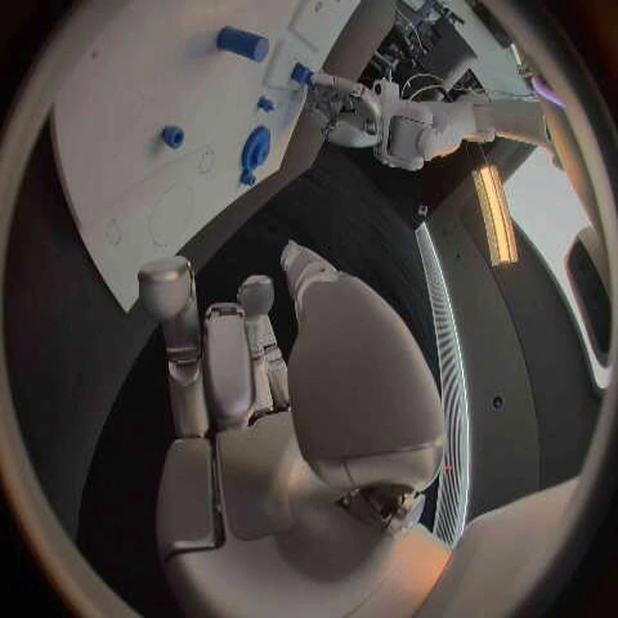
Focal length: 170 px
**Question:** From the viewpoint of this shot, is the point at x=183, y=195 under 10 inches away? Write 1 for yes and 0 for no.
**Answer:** 1

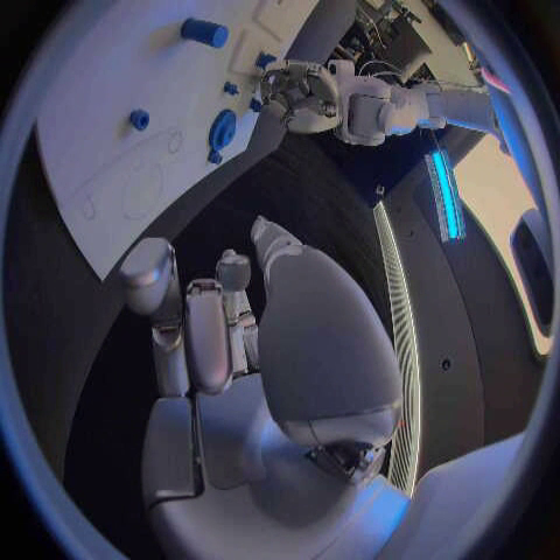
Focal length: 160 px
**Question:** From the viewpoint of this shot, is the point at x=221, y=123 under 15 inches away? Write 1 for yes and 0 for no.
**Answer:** 1

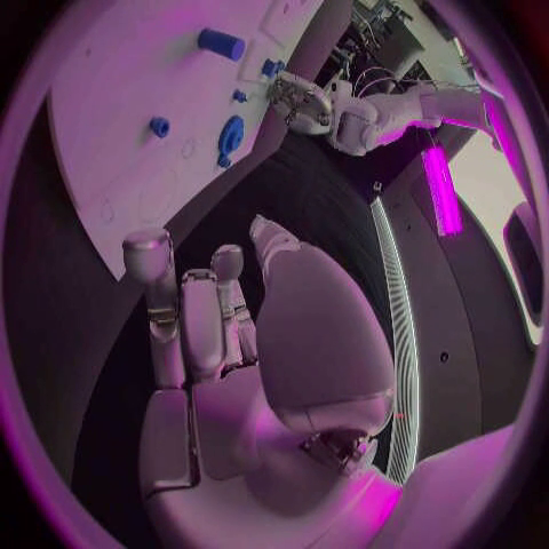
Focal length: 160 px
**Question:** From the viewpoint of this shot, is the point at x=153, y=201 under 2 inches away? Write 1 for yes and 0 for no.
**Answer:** 0

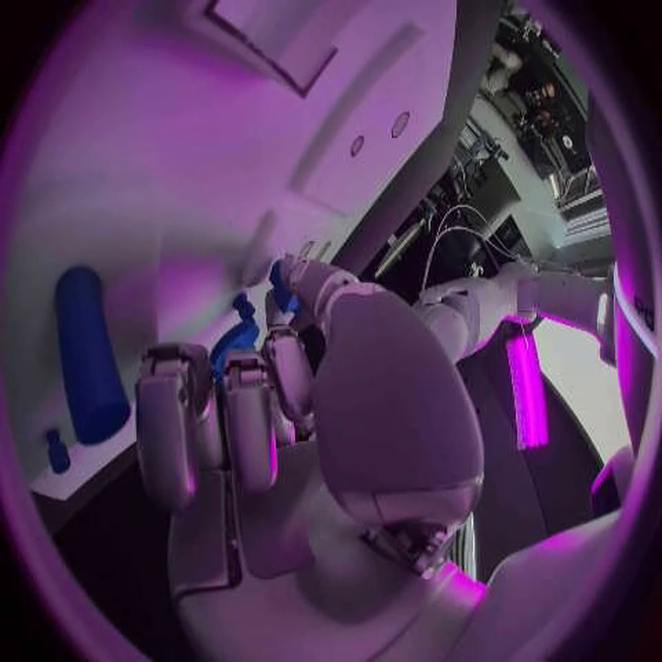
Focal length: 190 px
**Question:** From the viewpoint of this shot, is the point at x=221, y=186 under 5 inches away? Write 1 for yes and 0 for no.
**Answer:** 1

